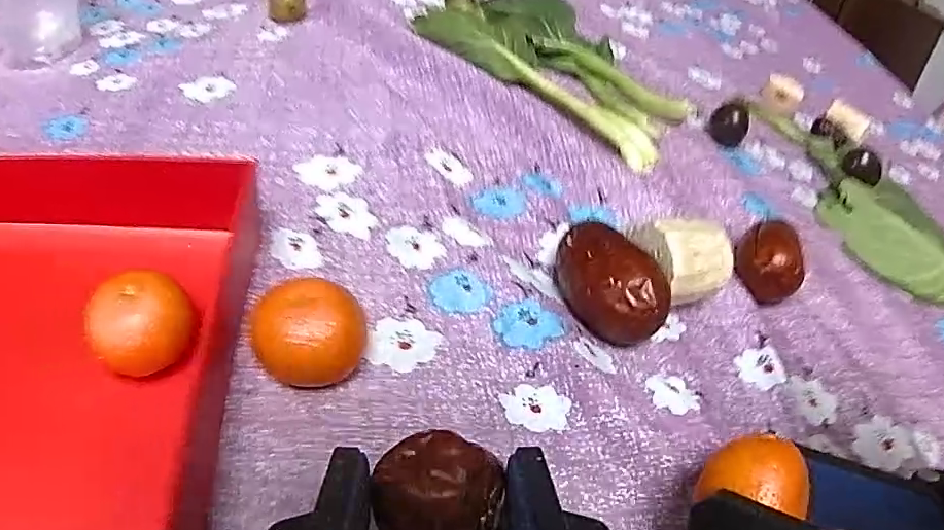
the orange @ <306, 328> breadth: 33 mm
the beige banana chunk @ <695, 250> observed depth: 210 mm
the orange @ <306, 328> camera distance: 171 mm
